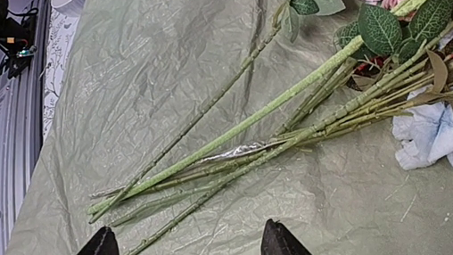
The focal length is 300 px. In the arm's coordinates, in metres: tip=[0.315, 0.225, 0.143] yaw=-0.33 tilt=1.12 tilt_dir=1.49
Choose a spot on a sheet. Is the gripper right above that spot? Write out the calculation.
Sheet: pixel (186, 1)
Where the gripper would land: (275, 252)
Error right in the image ≈ -0.049 m
Error up in the image ≈ 0.257 m
Image right, in the arm's axes = (cos(yaw), sin(yaw)) = (cos(-0.33), sin(-0.33)) = (0.946, -0.324)
Image up, in the arm's axes = (-sin(yaw), cos(yaw)) = (0.324, 0.946)
Move = error right × image right + error up × image up = -0.049 × (0.946, -0.324) + 0.257 × (0.324, 0.946) = (0.037, 0.259) m
Target = tip + move = (0.315, 0.225) + (0.037, 0.259) = (0.352, 0.484) m
Distance to move = √(0.037² + 0.259²) = 0.262 m
Lined up (within 0.02 m)? 0.262 ≥ 0.02, so no
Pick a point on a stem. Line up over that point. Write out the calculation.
Stem: pixel (334, 61)
Where the gripper would land: (275, 252)
Error right in the image ≈ 0.072 m
Error up in the image ≈ 0.120 m
Image right, in the arm's axes = (cos(yaw), sin(yaw)) = (cos(-0.33), sin(-0.33)) = (0.946, -0.324)
Image up, in the arm's axes = (-sin(yaw), cos(yaw)) = (0.324, 0.946)
Move = error right × image right + error up × image up = 0.072 × (0.946, -0.324) + 0.120 × (0.324, 0.946) = (0.107, 0.090) m
Target = tip + move = (0.315, 0.225) + (0.107, 0.090) = (0.422, 0.315) m
Distance to move = √(0.107² + 0.090²) = 0.140 m
Lined up already (within 0.02 m)? 0.140 ≥ 0.02, so no
